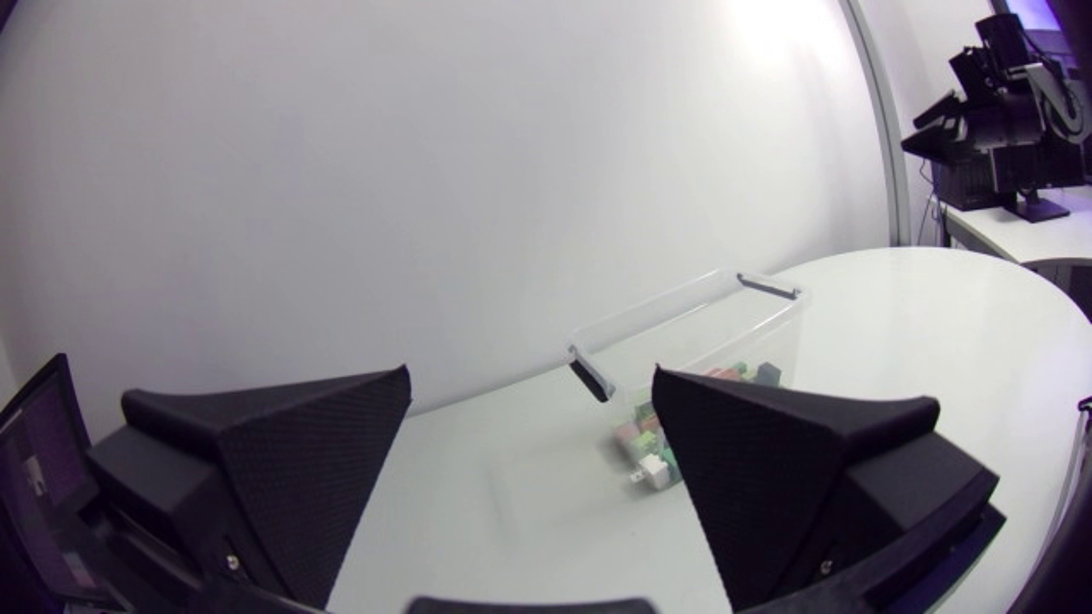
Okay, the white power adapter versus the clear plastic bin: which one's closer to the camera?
white power adapter
